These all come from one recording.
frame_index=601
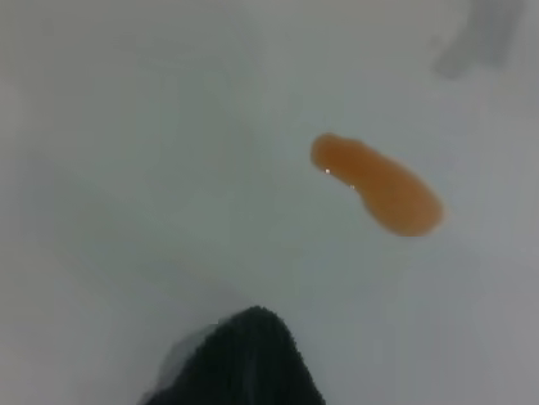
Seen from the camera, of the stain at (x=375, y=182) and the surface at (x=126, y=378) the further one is the stain at (x=375, y=182).
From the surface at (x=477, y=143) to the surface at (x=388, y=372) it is 12 centimeters.
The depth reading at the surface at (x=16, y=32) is 29 centimeters.
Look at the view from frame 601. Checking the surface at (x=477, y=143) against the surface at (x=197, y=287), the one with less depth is the surface at (x=197, y=287).
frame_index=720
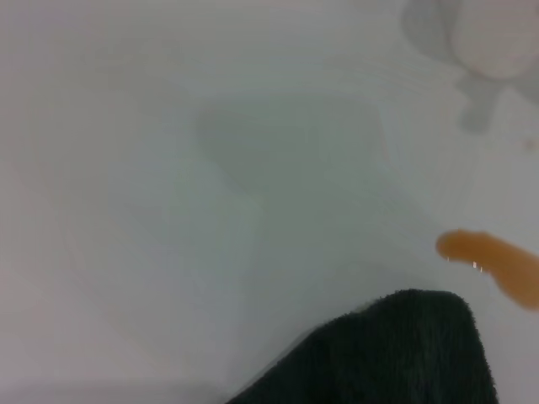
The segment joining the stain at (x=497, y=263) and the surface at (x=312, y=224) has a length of 10 centimeters.
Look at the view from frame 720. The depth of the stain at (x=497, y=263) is 26 centimeters.
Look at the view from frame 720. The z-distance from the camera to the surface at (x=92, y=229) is 24 centimeters.
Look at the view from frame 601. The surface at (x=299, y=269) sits 29 centimeters from the camera.
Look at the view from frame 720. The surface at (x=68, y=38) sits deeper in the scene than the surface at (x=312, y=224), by 4 centimeters.
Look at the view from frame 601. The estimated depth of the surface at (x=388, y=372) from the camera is 28 centimeters.
